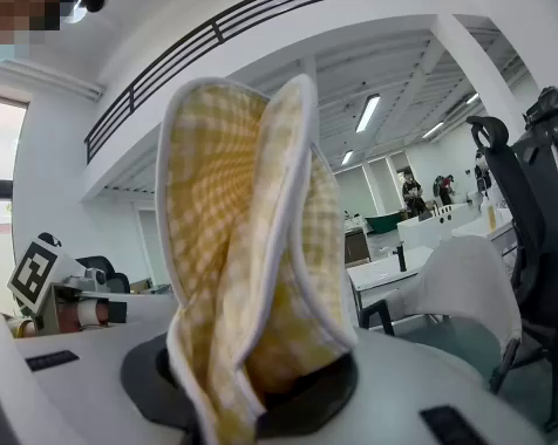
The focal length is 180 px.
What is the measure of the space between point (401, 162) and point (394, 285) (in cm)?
626.2

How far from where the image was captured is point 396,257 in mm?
1404

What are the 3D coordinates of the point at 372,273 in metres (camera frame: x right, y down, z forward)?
(0.713, 0.382, 1.289)

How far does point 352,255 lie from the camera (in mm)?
3683

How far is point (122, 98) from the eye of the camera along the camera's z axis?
1742 mm

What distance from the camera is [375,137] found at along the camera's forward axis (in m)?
4.686

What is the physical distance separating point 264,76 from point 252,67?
51.4 centimetres

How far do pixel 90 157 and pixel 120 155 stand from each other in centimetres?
149.5

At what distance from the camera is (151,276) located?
116.26 inches

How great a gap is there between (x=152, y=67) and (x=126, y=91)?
63.3 cm

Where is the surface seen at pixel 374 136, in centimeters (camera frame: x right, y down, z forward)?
(278.1, -238.1, 457.8)

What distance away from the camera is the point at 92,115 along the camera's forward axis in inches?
80.52

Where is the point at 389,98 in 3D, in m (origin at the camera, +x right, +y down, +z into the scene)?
(2.218, -2.296, 2.796)

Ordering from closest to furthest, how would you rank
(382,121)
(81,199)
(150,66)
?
(150,66) → (81,199) → (382,121)

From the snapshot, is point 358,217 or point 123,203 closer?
point 123,203

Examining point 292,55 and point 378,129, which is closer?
point 292,55

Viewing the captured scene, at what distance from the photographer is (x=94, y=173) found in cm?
171.7

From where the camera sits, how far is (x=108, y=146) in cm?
161.0

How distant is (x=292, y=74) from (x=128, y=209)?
3.758m

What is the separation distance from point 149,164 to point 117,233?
1513 millimetres

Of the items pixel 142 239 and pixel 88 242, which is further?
pixel 142 239

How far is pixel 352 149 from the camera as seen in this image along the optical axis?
16.979 feet

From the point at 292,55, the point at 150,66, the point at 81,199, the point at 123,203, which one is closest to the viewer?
the point at 292,55
